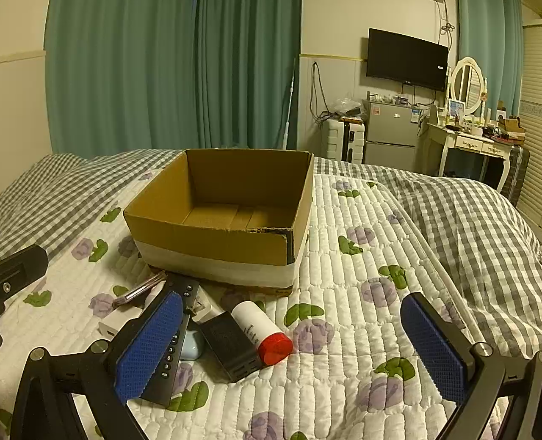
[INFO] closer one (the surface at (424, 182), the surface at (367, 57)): The surface at (424, 182)
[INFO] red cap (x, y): (276, 349)
